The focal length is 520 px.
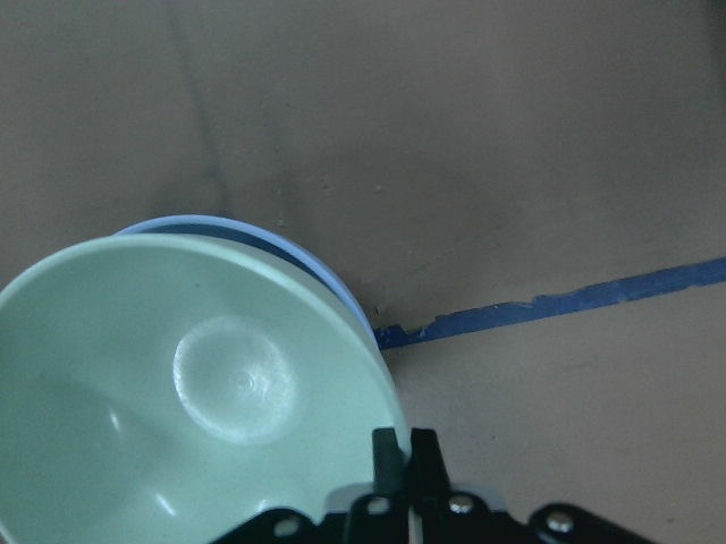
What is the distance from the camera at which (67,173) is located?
0.786ft

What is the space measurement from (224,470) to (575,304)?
0.157 metres

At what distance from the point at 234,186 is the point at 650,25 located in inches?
6.99

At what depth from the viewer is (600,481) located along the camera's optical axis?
0.232 m

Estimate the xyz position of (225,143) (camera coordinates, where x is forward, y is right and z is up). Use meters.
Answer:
(0.227, -0.063, 0.054)

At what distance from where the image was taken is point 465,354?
0.753 feet

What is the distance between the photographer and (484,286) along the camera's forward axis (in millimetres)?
223

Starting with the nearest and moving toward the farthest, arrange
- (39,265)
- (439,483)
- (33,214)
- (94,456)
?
(439,483) < (39,265) < (94,456) < (33,214)

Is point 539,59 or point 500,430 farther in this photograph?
point 500,430

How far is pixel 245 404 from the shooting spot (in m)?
0.206

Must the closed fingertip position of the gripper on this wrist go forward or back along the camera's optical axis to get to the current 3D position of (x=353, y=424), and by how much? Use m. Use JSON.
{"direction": "forward", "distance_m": 0.020}

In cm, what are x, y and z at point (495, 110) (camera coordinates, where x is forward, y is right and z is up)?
(21.0, 5.0, 6.3)

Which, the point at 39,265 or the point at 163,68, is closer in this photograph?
the point at 39,265

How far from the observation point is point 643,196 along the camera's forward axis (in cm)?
20.8

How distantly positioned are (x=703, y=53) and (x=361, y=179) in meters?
0.139

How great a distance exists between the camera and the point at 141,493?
0.624 feet

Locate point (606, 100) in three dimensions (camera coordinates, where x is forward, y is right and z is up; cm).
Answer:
(20.3, 9.2, 6.5)

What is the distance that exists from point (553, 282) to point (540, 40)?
0.317 ft

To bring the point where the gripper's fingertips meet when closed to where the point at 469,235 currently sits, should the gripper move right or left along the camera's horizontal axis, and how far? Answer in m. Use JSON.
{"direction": "right", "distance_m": 0.031}

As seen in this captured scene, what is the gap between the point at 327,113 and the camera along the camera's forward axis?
219 millimetres

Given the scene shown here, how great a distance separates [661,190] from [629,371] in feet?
0.249

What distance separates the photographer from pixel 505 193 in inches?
8.46

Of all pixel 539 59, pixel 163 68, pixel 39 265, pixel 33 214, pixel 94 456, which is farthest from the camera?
pixel 33 214

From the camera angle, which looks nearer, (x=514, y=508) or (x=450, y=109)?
(x=450, y=109)

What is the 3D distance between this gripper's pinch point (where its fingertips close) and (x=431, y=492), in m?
0.040

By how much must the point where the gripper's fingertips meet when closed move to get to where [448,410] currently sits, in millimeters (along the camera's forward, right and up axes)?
(76, 24, -4)
